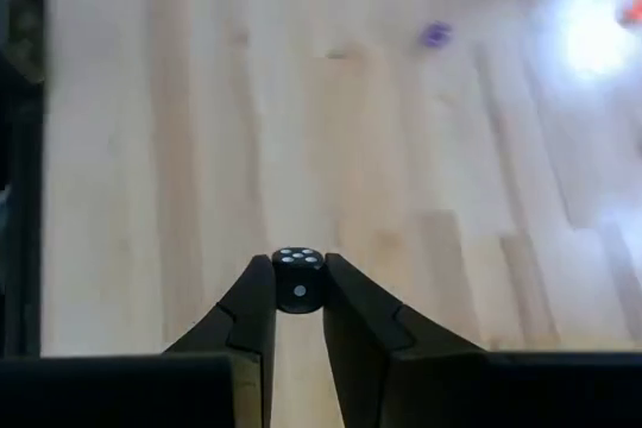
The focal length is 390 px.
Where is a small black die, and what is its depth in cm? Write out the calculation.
Pixel: (297, 282)
Endpoints: (298, 247), (298, 313)
Apparent span = 313 - 247 = 66 px
Physical span ~ 1.7 cm
Depth = focal length * physical span / apparent span = 390 * 1.7 / 66 = 10.0 cm
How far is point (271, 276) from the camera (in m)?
0.092
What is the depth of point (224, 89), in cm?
27.5
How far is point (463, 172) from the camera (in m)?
0.281
